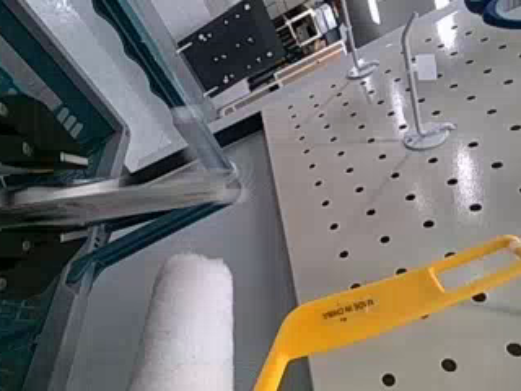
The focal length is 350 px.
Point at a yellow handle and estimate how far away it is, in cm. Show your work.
Position in the image: (347, 316)
Endpoints: (268, 357), (520, 239)
Size in pixels = sqrt((520 - 268)^2 + (357 - 239)^2) = 278 px
Actual size ≈ 9.9 cm
Distance = focal length * actual size / size in pixels = 350 * 9.9 / 278 = 12.5 cm
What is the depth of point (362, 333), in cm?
12.9
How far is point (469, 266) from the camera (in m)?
0.198
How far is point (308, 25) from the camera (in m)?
4.954
